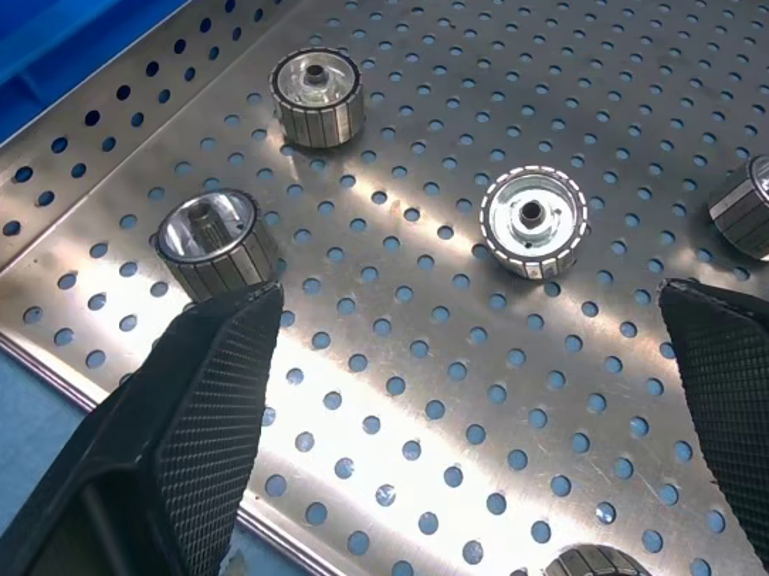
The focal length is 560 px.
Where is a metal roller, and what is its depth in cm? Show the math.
Position in the image: (213, 241)
Edges: (171, 269), (263, 223)
Span in pixels = √((263 − 171)² + (269 − 223)²) = 103 px
True span ≈ 3.5 cm
Depth = focal length × true span / span in pixels = 560 × 3.5 / 103 = 19.0 cm
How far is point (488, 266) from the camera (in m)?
0.229
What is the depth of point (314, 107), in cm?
23.1
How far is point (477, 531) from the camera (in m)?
0.181
